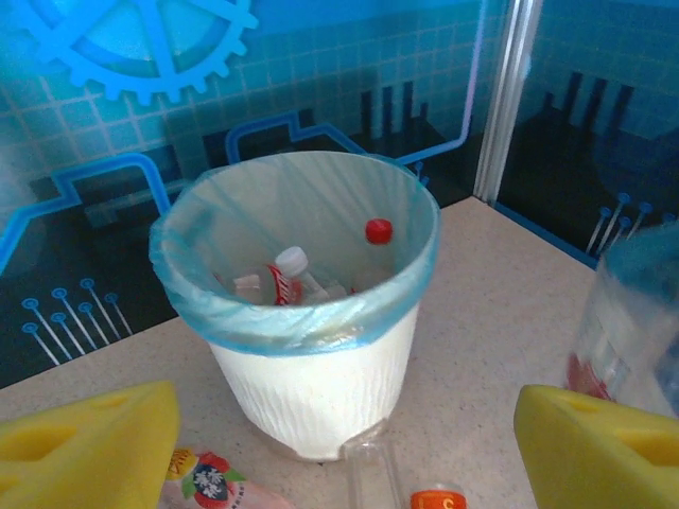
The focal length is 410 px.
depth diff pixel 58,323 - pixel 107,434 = 53.7 cm.
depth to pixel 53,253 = 55.1 cm.
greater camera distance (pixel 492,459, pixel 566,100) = Pixel 566,100.
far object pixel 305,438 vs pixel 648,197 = Pixel 648,197.
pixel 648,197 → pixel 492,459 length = 49.1 cm.
